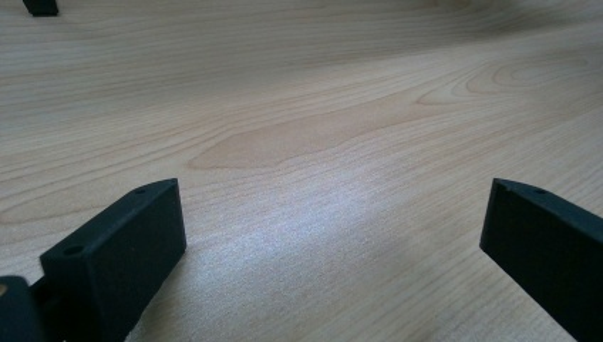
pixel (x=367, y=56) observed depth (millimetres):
166
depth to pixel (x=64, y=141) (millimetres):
93
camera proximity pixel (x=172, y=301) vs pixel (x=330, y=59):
pixel (x=172, y=301)
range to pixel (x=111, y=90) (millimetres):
112
